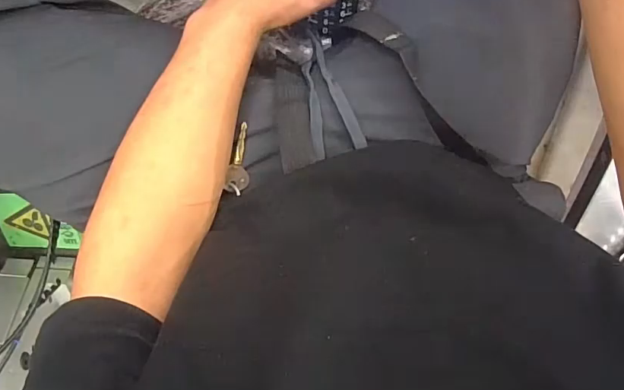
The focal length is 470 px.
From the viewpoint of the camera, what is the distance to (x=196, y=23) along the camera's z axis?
317mm

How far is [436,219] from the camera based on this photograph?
264 mm

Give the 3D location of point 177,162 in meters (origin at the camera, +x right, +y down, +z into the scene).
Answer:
(-0.084, -0.021, 0.283)

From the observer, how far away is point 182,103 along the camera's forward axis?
0.965ft

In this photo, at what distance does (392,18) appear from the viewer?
34.0 centimetres

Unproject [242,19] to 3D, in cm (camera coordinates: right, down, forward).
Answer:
(-4.9, -12.5, 31.4)

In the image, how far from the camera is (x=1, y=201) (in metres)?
0.517

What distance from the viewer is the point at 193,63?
11.88 inches

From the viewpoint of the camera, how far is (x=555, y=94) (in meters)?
0.361

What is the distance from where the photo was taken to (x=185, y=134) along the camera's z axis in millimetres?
290

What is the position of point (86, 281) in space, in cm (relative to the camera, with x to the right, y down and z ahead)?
(-13.6, 5.1, 25.3)

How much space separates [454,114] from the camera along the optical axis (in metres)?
0.322
